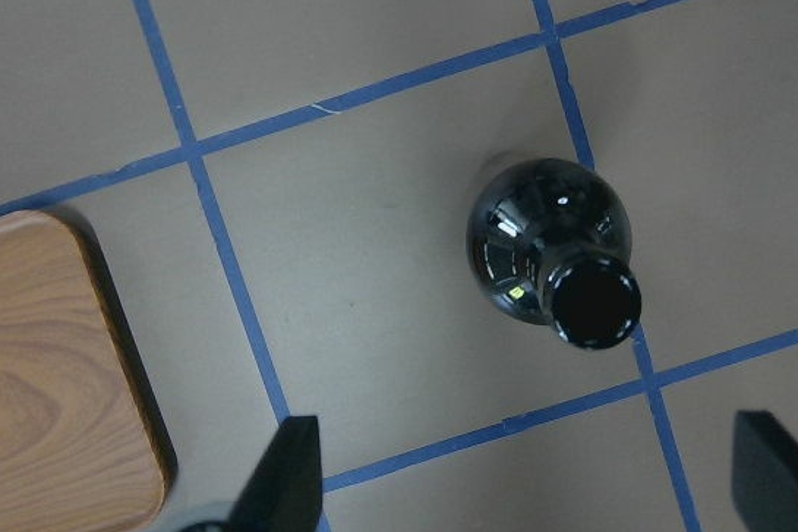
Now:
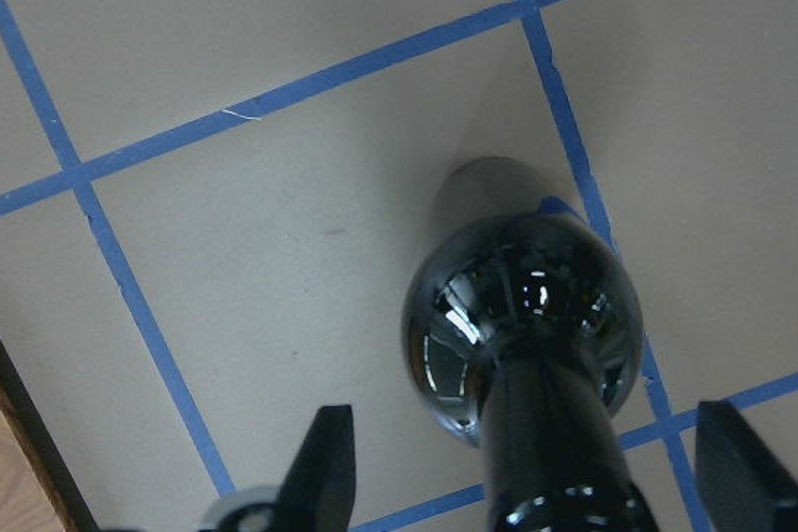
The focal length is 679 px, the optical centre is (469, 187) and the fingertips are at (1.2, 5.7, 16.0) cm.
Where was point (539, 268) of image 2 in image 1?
[563, 194]
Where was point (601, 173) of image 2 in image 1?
[603, 171]
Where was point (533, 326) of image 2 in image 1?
[560, 216]
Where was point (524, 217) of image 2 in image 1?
[553, 160]
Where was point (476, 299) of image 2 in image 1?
[518, 211]
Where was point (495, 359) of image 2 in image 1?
[534, 242]
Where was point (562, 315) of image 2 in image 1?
[582, 213]
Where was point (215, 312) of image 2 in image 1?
[290, 267]
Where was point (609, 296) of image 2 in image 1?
[612, 220]
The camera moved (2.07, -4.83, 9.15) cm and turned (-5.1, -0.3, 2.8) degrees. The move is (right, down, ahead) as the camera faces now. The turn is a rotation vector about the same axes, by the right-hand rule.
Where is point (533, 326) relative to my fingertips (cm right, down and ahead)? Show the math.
Match in image 1: (560, 216)
Lens distortion: small
Without the rotation = (560, 216) rotated by (5.1, 0.3, -2.8) degrees = (563, 151)
Parallax in y = 151 - 326 = -175 px
Pixels from centre = 151 - 187 = -36 px
Depth = (focal length × move down - pixels from centre × move ahead) / parallax = (679 × (-4.83) - (-36) × 9.15) / (-175) = (-3279.57 - (-329.4)) / (-175) = -2950.17 / (-175) = 16.9 cm
Right of the camera = (x - centre x) × depth / focal length = (533 - 469) × 16.9 / 679 = 1.6 cm
Down from the camera = (y - centre y) × depth / focal length = (326 - 187) × 16.9 / 679 = 3.5 cm
Offset = (right, down, depth) - fingertips = (1.6, 3.5, 16.9) - (1.2, 5.7, 16.0) = (0.4, -2.2, 0.9) cm
Would the fingertips close on that exact spot? no
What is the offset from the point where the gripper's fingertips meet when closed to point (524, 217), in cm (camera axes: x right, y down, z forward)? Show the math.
Match in image 1: (553, 160)
Lens distortion: small
Without the rotation = (553, 160) rotated by (5.1, 0.3, -2.8) degrees = (554, 95)
Parallax in y = 95 - 217 = -122 px
Pixels from centre = 95 - 187 = -92 px
Depth = (focal length × move down - pixels from centre × move ahead) / parallax = (679 × (-4.83) - (-92) × 9.15) / (-122) = (-3279.57 - (-841.8)) / (-122) = -2437.77 / (-122) = 20.0 cm
Right of the camera = (x - centre x) × depth / focal length = (524 - 469) × 20.0 / 679 = 1.6 cm
Down from the camera = (y - centre y) × depth / focal length = (217 - 187) × 20.0 / 679 = 0.9 cm
Offset = (right, down, depth) - fingertips = (1.6, 0.9, 20.0) - (1.2, 5.7, 16.0) = (0.4, -4.8, 4.0) cm
Would the fingertips close on that exact spot? no
